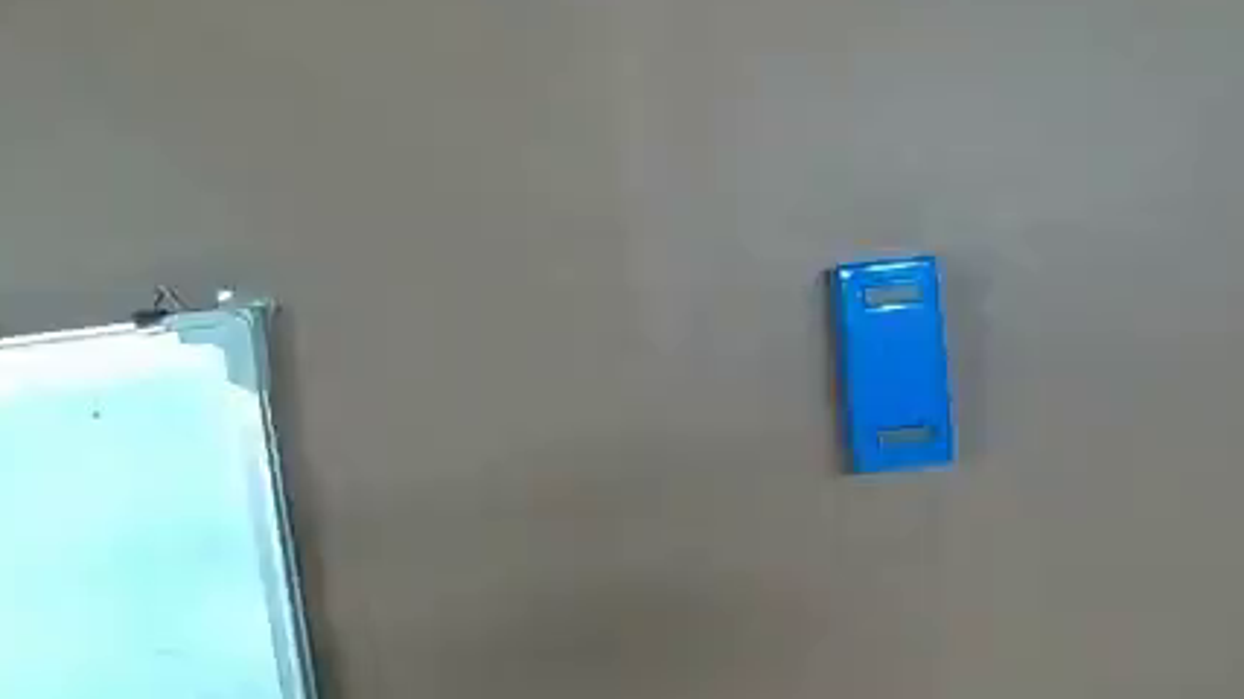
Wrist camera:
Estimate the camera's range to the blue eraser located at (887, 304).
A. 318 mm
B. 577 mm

B.

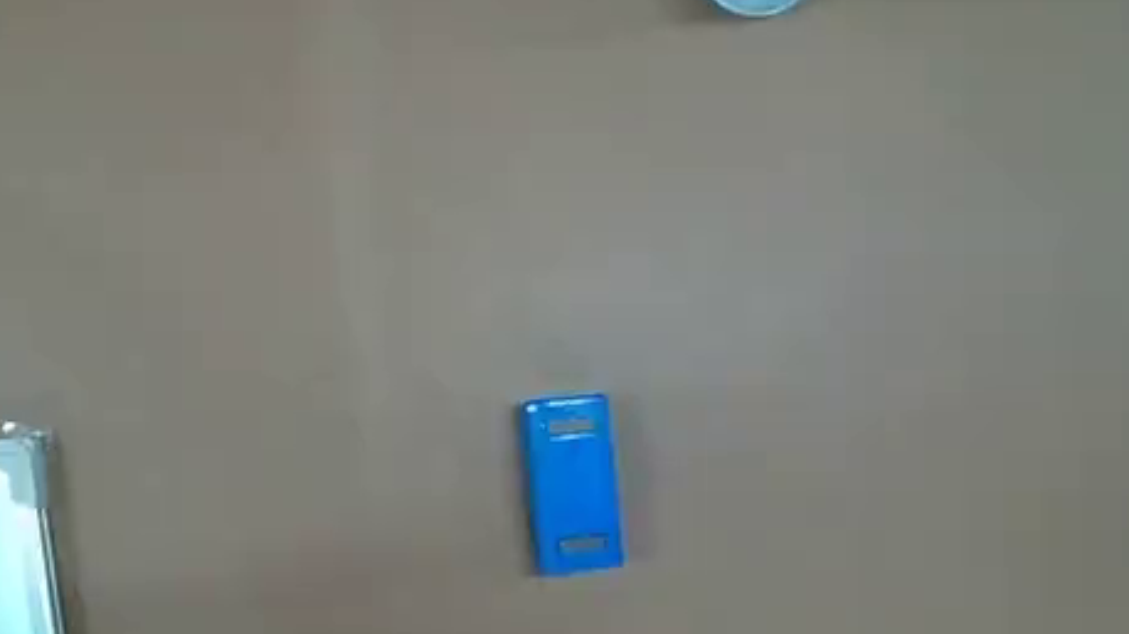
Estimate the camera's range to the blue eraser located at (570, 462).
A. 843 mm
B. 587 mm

B.

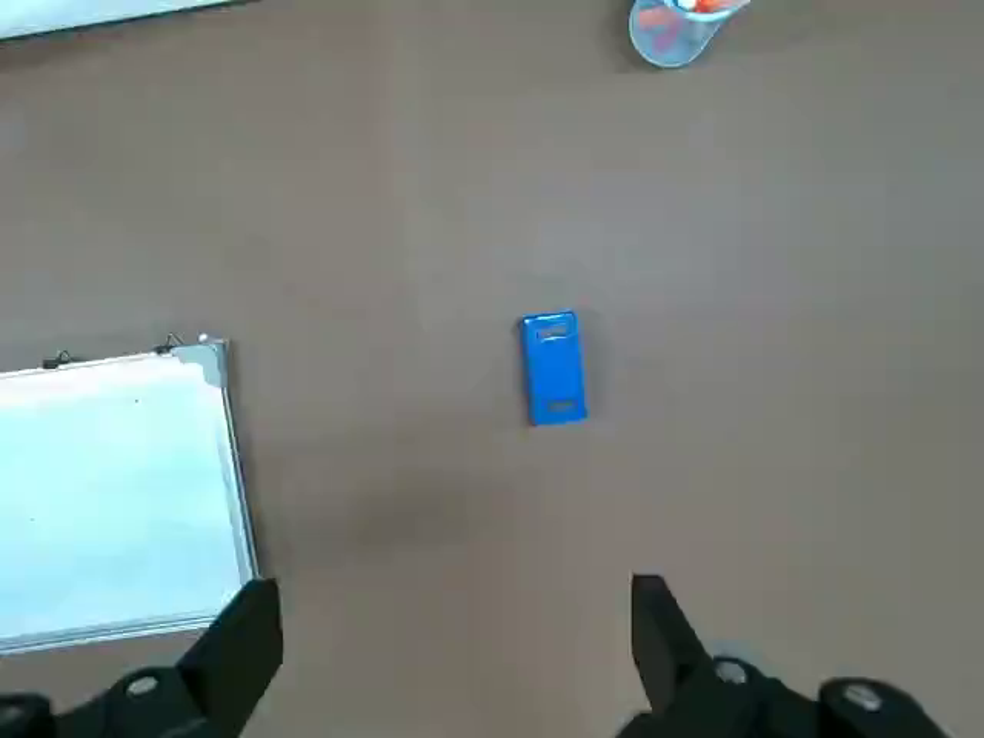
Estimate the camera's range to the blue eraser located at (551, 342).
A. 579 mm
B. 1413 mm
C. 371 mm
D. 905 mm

A.

